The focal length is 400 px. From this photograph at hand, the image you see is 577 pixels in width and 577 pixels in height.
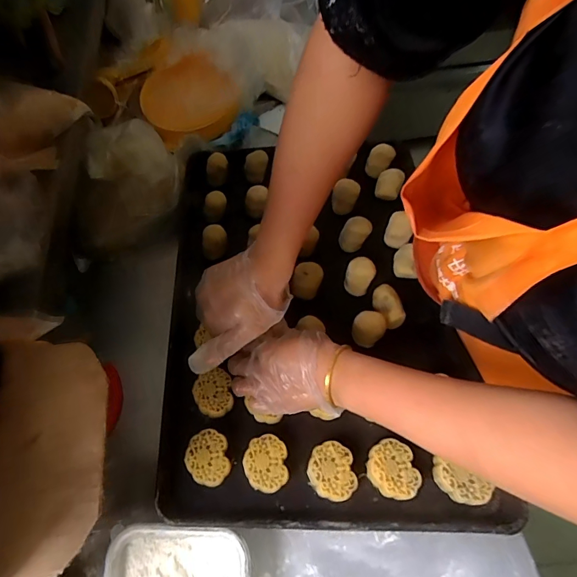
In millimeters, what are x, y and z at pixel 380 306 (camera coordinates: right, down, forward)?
(119, 22, 580)

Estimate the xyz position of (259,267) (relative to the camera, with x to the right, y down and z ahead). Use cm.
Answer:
(-3.5, -2.4, 41.7)

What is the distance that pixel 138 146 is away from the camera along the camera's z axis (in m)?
0.68

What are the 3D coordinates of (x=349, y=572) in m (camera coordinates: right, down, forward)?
(0.064, 0.330, 0.499)

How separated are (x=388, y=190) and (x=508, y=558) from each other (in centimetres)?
51.3

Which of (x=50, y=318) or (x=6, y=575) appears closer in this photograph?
(x=6, y=575)

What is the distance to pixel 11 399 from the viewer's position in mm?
246

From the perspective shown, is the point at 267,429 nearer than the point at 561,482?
No

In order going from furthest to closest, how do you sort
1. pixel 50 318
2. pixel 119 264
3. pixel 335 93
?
1. pixel 119 264
2. pixel 50 318
3. pixel 335 93

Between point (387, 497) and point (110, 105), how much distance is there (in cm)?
85.0

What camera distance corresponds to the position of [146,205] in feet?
2.16

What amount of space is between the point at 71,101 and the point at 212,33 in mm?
431

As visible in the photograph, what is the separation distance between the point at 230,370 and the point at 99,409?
0.792ft

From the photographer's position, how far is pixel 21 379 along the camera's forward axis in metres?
0.25

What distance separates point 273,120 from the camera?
90.7cm

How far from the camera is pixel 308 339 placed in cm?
45.6

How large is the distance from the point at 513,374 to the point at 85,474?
430 millimetres

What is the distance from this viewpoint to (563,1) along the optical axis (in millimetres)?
208

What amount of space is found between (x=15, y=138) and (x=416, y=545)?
0.69 metres

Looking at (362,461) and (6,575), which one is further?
(362,461)

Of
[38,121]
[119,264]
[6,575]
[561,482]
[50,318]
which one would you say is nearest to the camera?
[6,575]

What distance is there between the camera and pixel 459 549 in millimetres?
520

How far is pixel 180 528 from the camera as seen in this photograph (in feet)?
1.47
